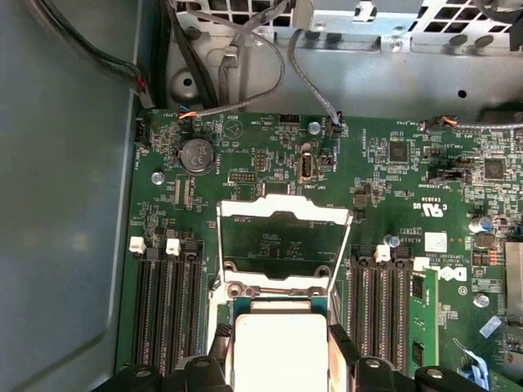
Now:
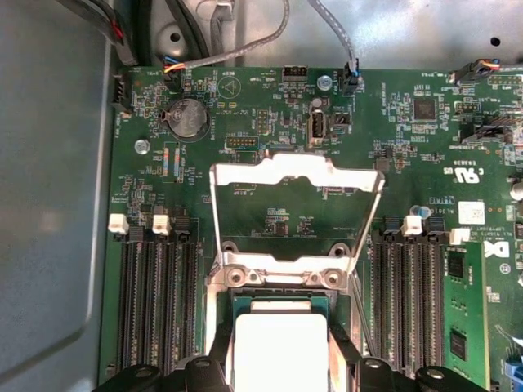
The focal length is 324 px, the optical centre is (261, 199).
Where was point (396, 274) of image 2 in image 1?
[370, 293]
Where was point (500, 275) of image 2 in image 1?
[458, 296]
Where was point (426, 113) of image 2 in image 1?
[399, 155]
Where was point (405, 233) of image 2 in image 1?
[376, 259]
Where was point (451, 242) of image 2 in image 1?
[414, 268]
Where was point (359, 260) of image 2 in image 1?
[338, 280]
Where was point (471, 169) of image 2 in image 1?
[437, 205]
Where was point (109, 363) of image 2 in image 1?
[124, 362]
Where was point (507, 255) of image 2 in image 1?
[464, 279]
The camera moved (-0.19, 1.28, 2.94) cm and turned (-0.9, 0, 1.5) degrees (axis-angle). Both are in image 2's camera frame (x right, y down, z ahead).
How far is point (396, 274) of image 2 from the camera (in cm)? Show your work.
In image 1: (370, 293)
Lens distortion: small
Corrected for the turn = (370, 293) rotated by (0.9, 0, -1.5) degrees = (372, 285)
Parallax in x = 372 - 396 = -24 px
Pixels from centre = 372 - 261 = 111 px
Depth = (focal length * move right - pixels from centre * move ahead) / parallax = (324 * (-0.19) - 111 * 2.94) / (-24) = (-61.56 - 326.34) / (-24) = -387.9 / (-24) = 16.2 cm
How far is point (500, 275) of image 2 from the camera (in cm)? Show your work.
In image 1: (458, 296)
Lens distortion: small
Corrected for the turn = (458, 296) rotated by (0.9, 0, -1.5) degrees = (460, 285)
Parallax in x = 460 - 500 = -40 px
Pixels from centre = 460 - 261 = 199 px
Depth = (focal length * move right - pixels from centre * move ahead) / parallax = (324 * (-0.19) - 199 * 2.94) / (-40) = (-61.56 - 585.06) / (-40) = -646.62 / (-40) = 16.2 cm
